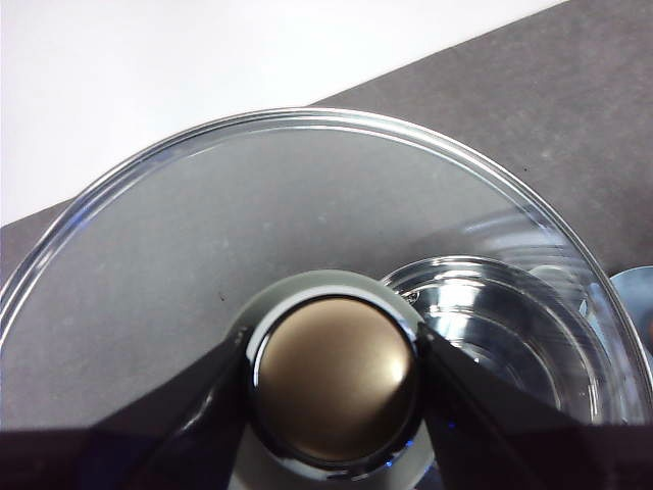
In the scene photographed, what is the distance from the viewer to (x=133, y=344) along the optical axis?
0.60 m

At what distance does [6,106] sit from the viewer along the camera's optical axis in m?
0.61

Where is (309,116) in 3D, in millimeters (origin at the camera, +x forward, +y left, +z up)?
(172, 9, 48)

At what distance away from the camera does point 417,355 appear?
0.379 feet

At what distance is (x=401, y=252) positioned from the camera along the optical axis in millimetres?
591

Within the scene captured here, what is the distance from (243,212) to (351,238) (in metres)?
0.17

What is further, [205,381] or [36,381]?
[36,381]

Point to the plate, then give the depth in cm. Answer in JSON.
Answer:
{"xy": [638, 291], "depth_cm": 54.4}

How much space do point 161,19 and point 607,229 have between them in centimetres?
62.8

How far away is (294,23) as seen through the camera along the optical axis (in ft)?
2.16

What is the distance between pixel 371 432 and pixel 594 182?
649 millimetres

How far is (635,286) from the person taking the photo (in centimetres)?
54.6

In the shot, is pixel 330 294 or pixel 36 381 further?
pixel 36 381

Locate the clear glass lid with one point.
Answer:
[205, 226]

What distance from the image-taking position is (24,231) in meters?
0.72

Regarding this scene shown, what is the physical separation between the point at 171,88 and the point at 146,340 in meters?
0.36

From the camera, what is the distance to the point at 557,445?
0.06 metres

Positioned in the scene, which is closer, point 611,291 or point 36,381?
point 611,291

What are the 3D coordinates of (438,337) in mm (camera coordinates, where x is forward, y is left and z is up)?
(119, -27, -24)
